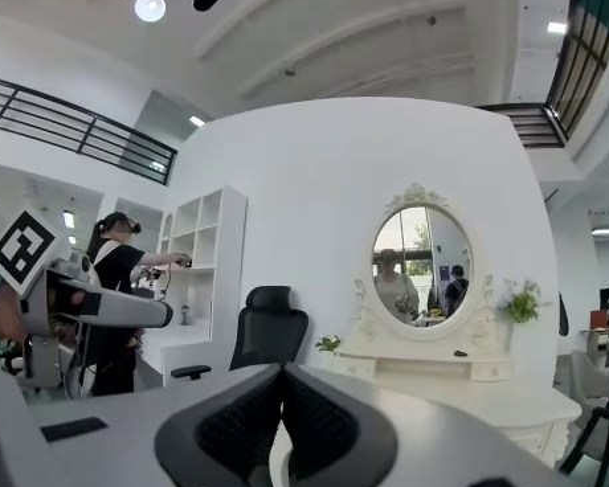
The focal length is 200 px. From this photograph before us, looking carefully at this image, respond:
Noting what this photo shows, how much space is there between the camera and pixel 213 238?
4.656 feet

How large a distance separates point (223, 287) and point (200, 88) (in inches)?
200.57

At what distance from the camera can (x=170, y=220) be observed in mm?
1786

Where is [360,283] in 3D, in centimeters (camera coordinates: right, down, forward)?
(27.4, 19.1, 93.7)

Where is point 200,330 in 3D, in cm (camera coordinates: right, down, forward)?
(-80.5, 66.5, 133.4)

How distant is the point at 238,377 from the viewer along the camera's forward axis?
0.261ft

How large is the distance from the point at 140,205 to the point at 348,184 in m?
3.054

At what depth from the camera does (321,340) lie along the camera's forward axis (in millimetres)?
883

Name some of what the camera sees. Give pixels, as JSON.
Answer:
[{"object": "table", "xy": [499, 408]}]

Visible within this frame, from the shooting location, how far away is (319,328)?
3.501 ft

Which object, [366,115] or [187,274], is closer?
[366,115]

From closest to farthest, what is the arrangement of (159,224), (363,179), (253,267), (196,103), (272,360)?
(272,360)
(363,179)
(253,267)
(159,224)
(196,103)

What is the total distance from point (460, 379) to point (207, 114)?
249.81 inches

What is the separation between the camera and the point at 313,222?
4.184 feet

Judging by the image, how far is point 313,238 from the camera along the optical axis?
1.247 m

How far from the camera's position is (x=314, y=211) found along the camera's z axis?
1.291 m

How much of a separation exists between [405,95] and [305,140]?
13.878 feet

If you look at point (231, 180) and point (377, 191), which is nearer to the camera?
point (377, 191)
